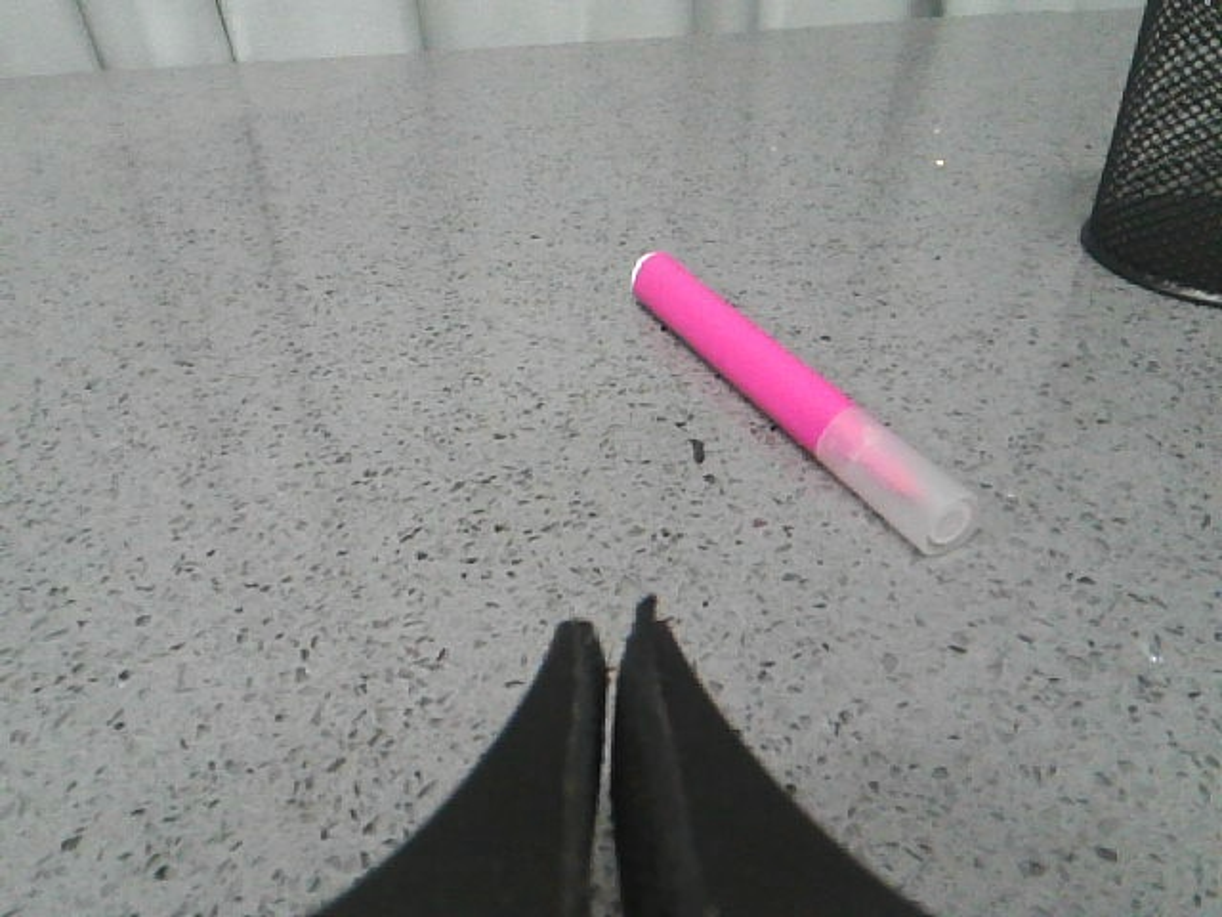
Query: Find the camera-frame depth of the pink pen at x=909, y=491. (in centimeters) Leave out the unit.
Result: 19.3
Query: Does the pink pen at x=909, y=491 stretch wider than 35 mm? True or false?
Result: false
